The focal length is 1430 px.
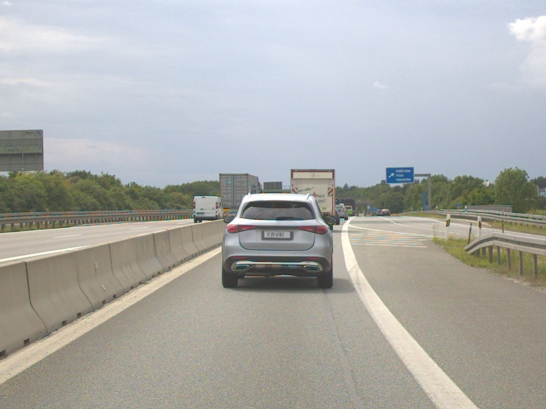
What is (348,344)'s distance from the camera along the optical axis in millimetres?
14934

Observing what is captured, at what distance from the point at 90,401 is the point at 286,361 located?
9.70 feet

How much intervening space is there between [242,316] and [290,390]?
700cm

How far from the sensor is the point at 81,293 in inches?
727

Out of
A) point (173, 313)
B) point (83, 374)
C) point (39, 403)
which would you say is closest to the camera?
point (39, 403)

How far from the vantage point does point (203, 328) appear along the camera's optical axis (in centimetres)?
1687

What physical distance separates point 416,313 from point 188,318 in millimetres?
3155

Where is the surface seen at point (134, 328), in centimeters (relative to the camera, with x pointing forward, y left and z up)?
(1672, 162, -144)

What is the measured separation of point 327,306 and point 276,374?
7.58 metres

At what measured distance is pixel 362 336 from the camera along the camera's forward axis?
621 inches

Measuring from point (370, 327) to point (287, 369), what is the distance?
4482 mm

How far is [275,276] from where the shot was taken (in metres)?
23.2

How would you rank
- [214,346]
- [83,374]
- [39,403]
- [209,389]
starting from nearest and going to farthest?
[39,403]
[209,389]
[83,374]
[214,346]

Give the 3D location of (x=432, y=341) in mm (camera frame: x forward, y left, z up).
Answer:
(15214, -1695, -1455)

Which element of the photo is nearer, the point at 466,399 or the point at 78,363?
the point at 466,399

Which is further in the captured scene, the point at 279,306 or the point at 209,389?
the point at 279,306

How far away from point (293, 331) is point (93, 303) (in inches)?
143

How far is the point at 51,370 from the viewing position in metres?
12.5

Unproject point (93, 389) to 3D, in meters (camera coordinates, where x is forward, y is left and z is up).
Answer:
(11.22, 1.40, -1.44)

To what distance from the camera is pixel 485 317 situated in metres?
18.3

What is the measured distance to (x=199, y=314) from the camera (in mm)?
18943

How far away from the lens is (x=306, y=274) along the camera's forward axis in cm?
2301

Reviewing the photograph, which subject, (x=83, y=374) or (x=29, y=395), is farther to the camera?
(x=83, y=374)
